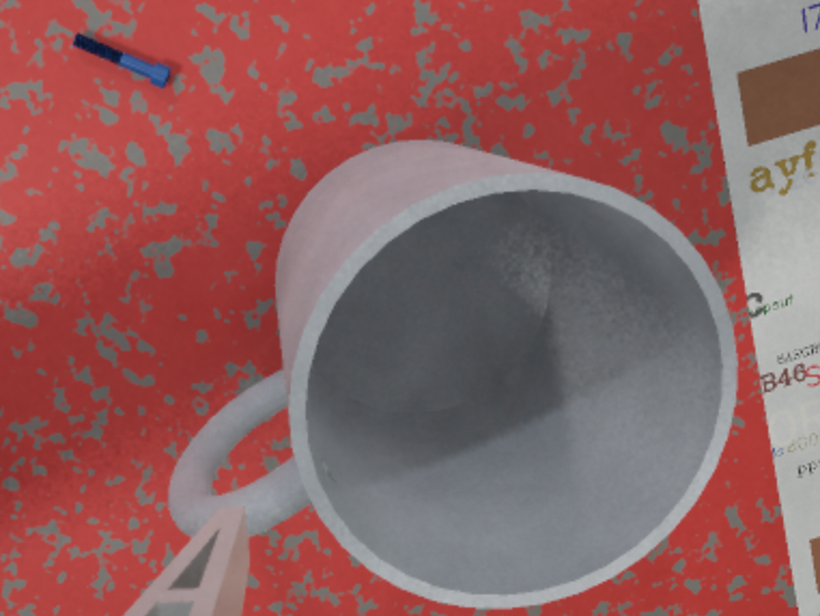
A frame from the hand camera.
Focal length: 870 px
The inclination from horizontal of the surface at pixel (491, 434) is 90°.
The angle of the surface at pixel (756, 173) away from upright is 90°.
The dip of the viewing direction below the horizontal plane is 73°.
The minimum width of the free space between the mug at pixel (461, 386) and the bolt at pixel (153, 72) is 4.9cm.
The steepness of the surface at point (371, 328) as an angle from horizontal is 0°.
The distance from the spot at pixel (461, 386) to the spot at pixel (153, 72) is 12.7cm.
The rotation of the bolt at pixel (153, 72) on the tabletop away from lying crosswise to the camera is 24°.
